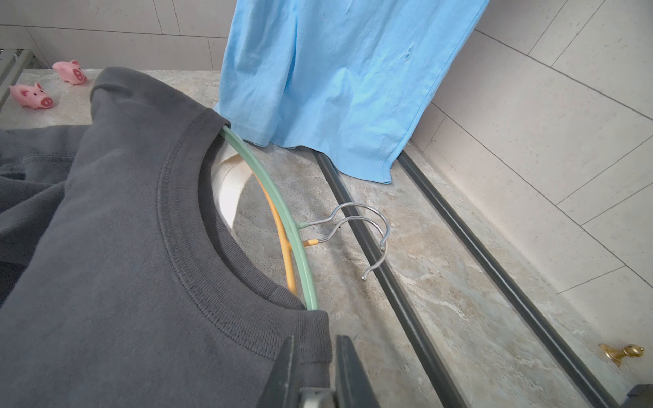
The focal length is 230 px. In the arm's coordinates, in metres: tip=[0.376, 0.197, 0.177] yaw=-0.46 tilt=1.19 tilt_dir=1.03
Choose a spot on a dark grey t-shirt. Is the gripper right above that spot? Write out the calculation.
Dark grey t-shirt: pixel (144, 316)
Where the gripper would land: (282, 393)
Offset right in the image ≈ -0.084 m
Offset up in the image ≈ 0.016 m
Image right, in the arm's axes = (cos(yaw), sin(yaw)) = (cos(-0.46), sin(-0.46)) = (0.896, -0.444)
Image up, in the arm's axes = (-sin(yaw), cos(yaw)) = (0.444, 0.896)
Move = offset right × image right + offset up × image up = -0.084 × (0.896, -0.444) + 0.016 × (0.444, 0.896) = (-0.068, 0.052) m
Goal = tip + move = (0.376, 0.197) + (-0.068, 0.052) = (0.308, 0.249) m
Length of the move = √((-0.068)² + 0.052²) = 0.086 m
Lined up (within 0.02 m)? 0.086 ≥ 0.02, so no
